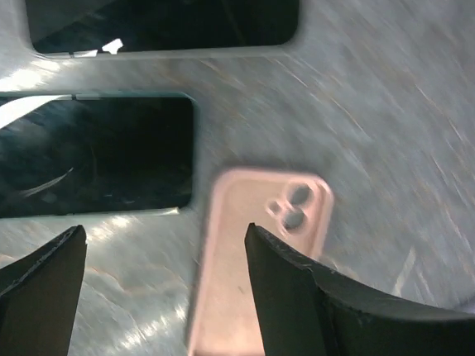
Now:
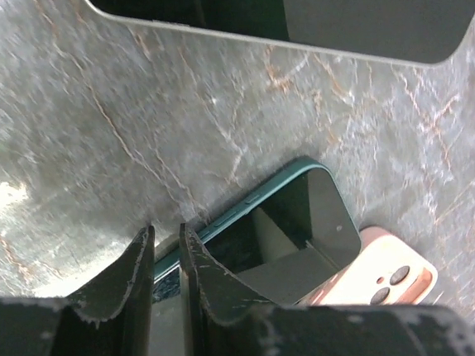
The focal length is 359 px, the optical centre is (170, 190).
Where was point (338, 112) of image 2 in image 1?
[231, 95]
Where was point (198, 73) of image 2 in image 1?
[115, 83]
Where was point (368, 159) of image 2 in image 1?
[274, 128]
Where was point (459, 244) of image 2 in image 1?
[410, 199]
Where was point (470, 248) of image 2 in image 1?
[426, 203]
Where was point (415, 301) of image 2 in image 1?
[378, 256]
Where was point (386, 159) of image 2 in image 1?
[291, 127]
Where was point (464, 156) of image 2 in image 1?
[372, 117]
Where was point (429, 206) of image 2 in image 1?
[356, 164]
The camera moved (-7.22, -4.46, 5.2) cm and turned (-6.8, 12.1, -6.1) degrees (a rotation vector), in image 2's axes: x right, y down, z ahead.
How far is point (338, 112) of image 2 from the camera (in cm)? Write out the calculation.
Same point in image 1: (231, 95)
Lens distortion: small
With the camera's turn undone = (231, 95) rotated by (6.8, -12.1, 6.1) degrees = (168, 53)
Disparity in x = 168 - 338 = -170 px
Pixels from centre = 168 - 170 = -2 px
Depth = (focal length × move right - pixels from centre × move ahead) / disparity = (359 × (-7.22) - (-2) × 5.2) / (-170) = (-2591.98 - (-10.4)) / (-170) = -2581.58 / (-170) = 15.2 cm
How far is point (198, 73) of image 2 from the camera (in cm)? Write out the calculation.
Same point in image 1: (115, 83)
Lens distortion: small
With the camera's turn undone = (115, 83) rotated by (6.8, -12.1, 6.1) degrees = (45, 17)
Disparity in x = 45 - 198 = -153 px
Pixels from centre = 45 - 170 = -125 px
Depth = (focal length × move right - pixels from centre × move ahead) / disparity = (359 × (-7.22) - (-125) × 5.2) / (-153) = (-2591.98 - (-650)) / (-153) = -1941.98 / (-153) = 12.7 cm
